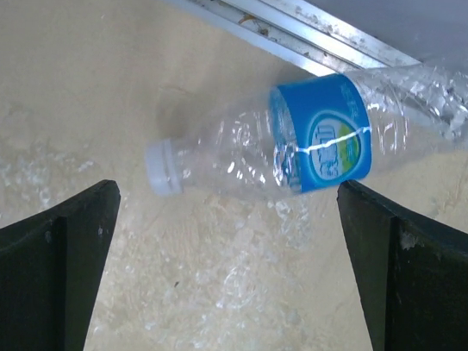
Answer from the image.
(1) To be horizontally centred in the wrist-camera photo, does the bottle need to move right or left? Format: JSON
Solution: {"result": "left"}
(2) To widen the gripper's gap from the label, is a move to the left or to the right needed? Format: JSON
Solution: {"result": "left"}
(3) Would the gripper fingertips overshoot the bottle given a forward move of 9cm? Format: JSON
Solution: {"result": true}
